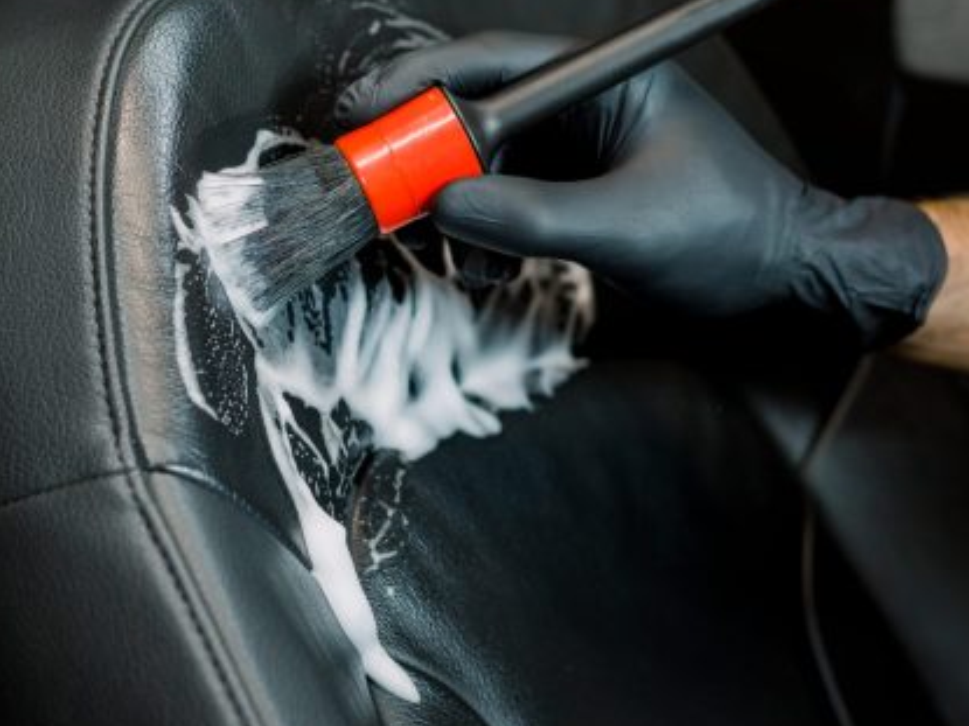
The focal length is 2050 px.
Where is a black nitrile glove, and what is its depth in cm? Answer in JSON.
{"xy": [671, 197], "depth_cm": 63.7}
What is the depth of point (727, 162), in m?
0.657
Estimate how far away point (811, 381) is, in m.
0.762
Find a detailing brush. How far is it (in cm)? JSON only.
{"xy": [458, 136], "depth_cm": 57.9}
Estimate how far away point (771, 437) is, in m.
0.751
